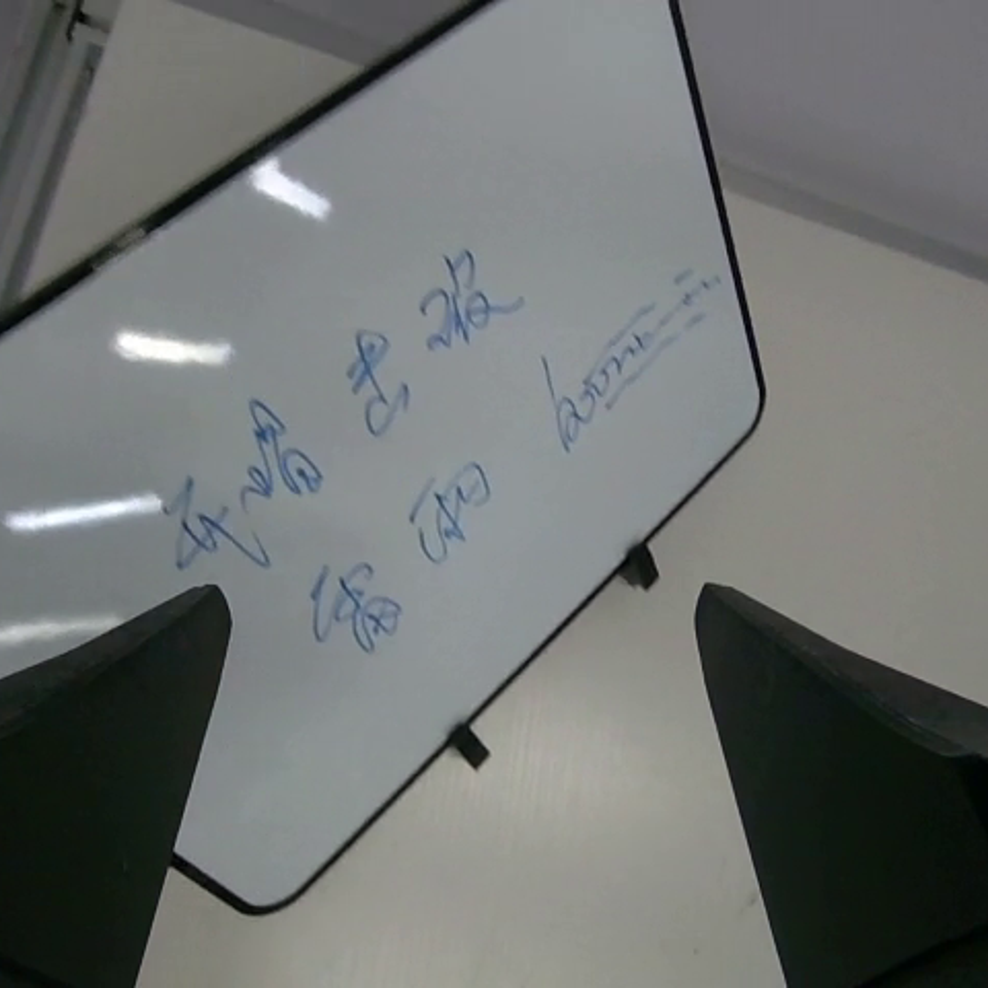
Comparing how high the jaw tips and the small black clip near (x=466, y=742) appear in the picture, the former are higher.
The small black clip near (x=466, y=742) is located 32.6 cm from the end effector's fingertips.
